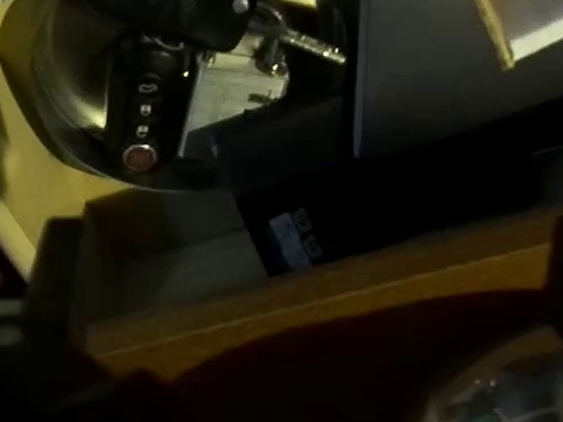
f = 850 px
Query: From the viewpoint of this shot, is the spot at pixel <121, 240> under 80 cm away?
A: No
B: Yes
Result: B
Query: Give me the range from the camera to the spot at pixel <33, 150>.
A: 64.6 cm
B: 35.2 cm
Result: B
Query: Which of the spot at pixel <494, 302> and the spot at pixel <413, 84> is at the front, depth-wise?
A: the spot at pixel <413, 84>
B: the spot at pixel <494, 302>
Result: B
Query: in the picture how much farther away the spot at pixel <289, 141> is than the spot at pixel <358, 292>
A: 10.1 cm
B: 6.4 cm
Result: B
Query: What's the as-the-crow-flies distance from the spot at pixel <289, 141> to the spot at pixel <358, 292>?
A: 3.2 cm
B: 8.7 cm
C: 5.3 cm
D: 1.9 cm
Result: B
